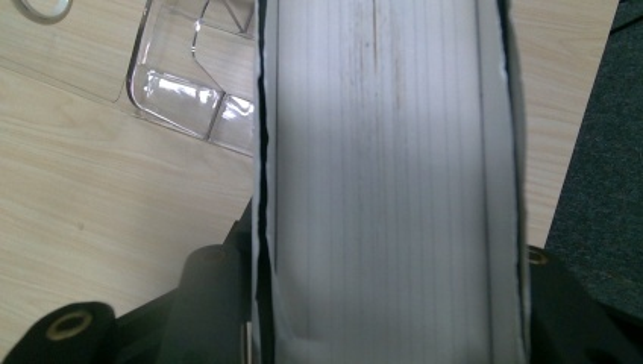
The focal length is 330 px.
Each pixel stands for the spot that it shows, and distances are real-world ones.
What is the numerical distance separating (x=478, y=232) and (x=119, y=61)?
345 mm

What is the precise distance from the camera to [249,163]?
0.293 metres

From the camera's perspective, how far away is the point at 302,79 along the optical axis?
0.213ft

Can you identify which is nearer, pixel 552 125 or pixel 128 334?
pixel 128 334

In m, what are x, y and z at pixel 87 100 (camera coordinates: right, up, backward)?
(-0.216, 0.075, -0.303)

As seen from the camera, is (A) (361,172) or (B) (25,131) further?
(B) (25,131)

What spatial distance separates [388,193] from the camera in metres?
0.063

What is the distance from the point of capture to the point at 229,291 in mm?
65

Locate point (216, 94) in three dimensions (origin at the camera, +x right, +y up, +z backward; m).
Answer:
(-0.094, 0.078, -0.296)

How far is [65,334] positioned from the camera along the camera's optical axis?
0.057m

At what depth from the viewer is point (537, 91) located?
0.928ft

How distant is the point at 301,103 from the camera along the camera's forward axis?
0.065m

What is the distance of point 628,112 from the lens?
92.7 cm

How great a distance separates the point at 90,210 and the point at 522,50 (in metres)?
0.412

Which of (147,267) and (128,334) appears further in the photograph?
(147,267)

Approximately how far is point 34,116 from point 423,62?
0.378 meters

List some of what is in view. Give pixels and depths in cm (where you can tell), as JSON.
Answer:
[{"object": "book", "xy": [387, 182], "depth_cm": 6.3}, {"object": "clear organizer", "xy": [188, 84]}]
